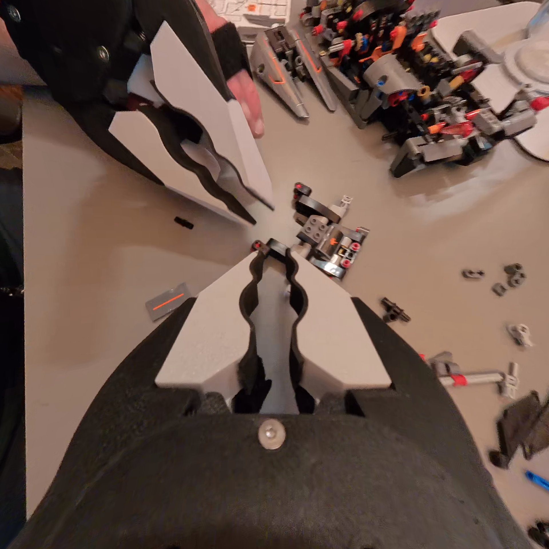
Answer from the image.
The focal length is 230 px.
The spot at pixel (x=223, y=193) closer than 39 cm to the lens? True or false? True
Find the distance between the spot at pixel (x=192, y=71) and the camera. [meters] Approx. 0.116 m
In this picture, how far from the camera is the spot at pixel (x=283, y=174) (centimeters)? Approx. 21.5 cm
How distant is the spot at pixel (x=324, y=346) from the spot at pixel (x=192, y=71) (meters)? Approx. 0.144 m
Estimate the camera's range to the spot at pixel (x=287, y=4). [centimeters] Approx. 29.1 cm
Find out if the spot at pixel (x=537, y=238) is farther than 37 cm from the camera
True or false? False
